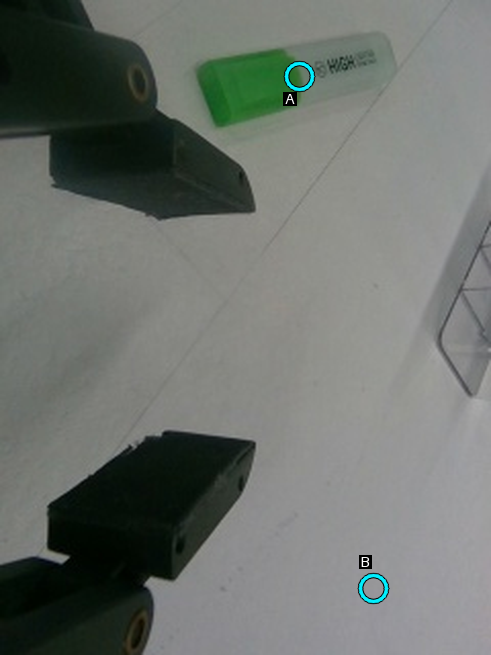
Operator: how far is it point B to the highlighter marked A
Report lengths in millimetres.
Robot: It's about 243 millimeters.
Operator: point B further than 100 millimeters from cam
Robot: yes
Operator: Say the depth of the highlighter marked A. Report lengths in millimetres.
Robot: Depth: 176 millimeters.
